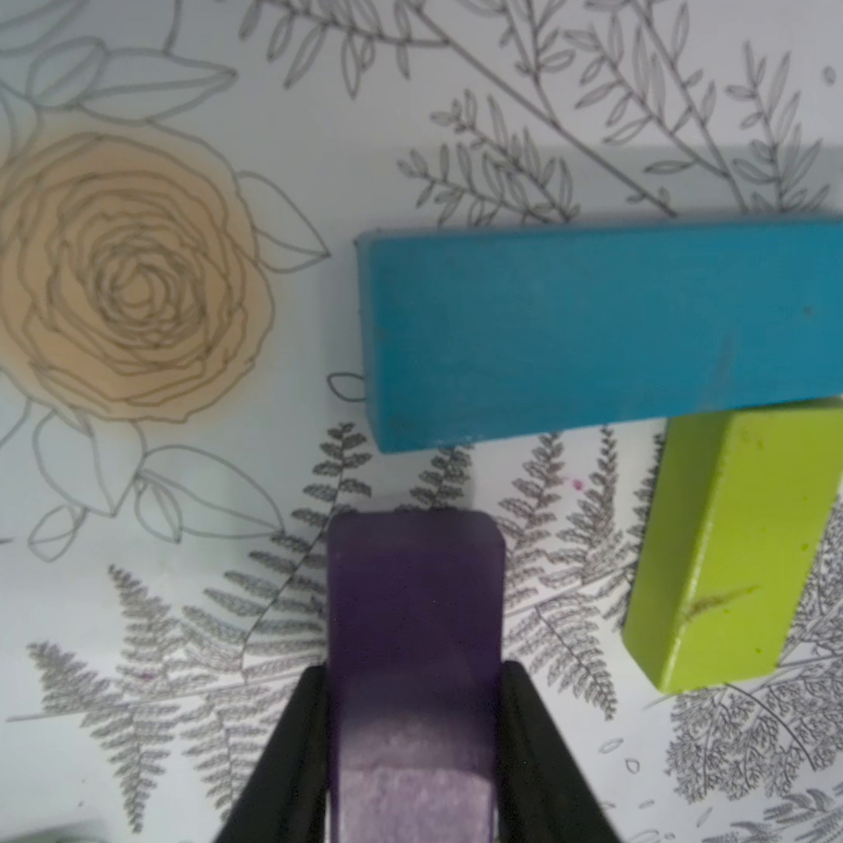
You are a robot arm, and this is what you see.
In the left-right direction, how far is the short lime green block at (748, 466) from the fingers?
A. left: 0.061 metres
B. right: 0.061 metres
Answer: B
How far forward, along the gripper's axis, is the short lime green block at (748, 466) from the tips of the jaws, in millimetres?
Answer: 15 millimetres
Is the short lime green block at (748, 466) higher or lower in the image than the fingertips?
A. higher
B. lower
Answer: A
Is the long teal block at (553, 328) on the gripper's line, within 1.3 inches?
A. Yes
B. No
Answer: B
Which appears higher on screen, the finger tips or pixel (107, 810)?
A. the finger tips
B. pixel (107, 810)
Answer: A
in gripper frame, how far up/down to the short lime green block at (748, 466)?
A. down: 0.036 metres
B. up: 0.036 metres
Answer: B
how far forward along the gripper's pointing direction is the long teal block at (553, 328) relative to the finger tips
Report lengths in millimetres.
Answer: 9 millimetres
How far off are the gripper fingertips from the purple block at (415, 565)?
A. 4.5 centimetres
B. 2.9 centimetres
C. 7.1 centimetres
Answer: B
